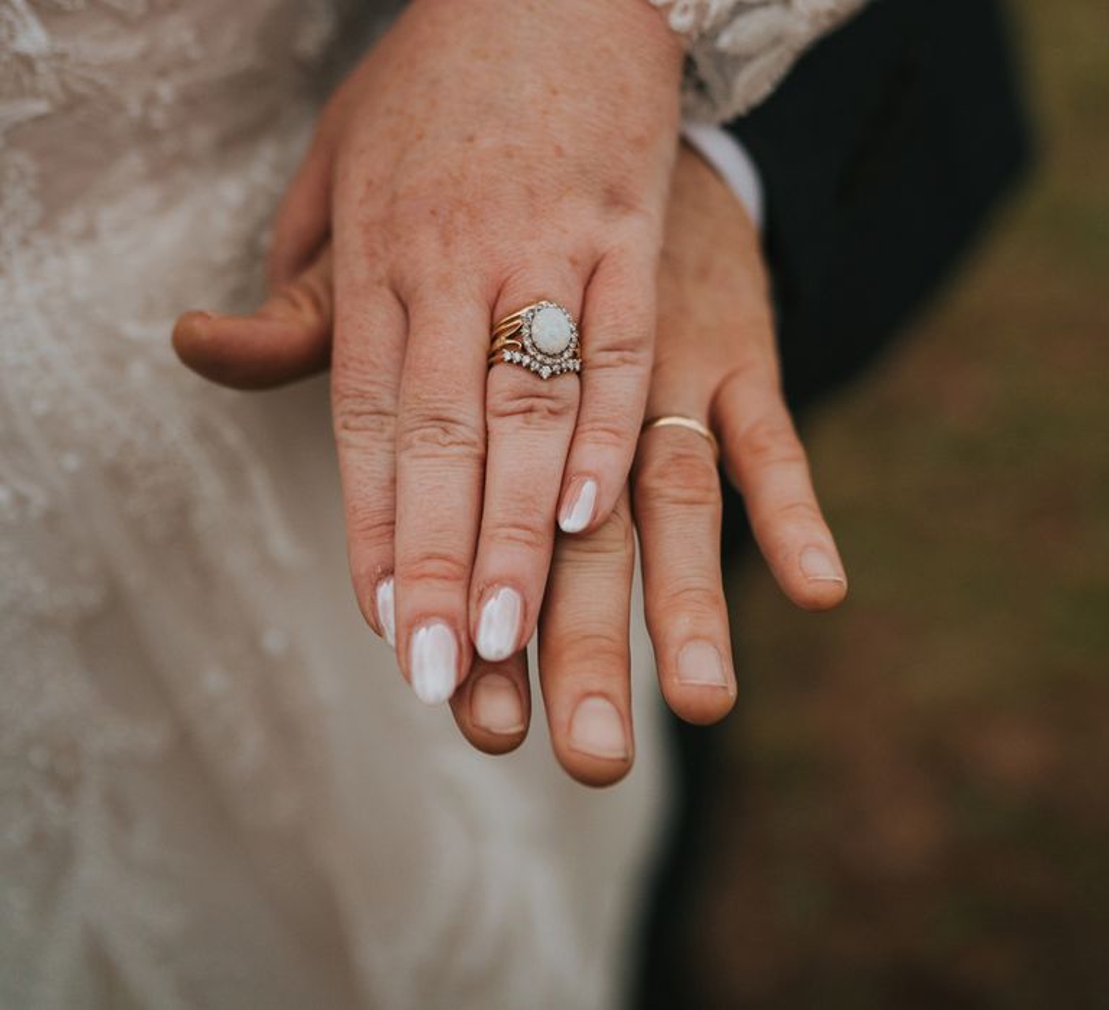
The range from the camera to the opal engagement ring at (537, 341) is 30 cm.
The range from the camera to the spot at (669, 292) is 36 cm.
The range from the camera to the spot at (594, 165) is 31 cm.
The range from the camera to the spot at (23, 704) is 34 cm.
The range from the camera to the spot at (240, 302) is 36 cm.
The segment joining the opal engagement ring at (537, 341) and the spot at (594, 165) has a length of 4 cm.
